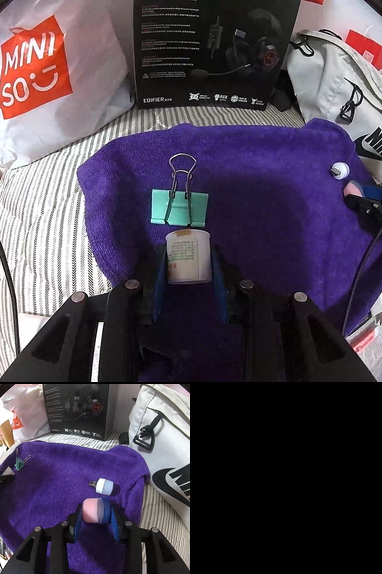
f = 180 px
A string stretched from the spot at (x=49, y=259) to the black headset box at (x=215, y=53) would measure twenty-nine centimetres.
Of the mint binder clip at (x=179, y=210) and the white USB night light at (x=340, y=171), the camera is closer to the mint binder clip.
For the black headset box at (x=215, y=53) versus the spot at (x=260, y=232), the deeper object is the black headset box at (x=215, y=53).
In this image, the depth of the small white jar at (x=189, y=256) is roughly ten centimetres.
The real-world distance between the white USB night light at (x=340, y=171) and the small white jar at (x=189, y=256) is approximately twenty-three centimetres.
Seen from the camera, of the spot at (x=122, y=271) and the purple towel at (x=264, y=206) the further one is the purple towel at (x=264, y=206).
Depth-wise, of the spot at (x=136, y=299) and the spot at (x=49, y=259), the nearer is the spot at (x=136, y=299).
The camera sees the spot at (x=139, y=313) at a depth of six centimetres.
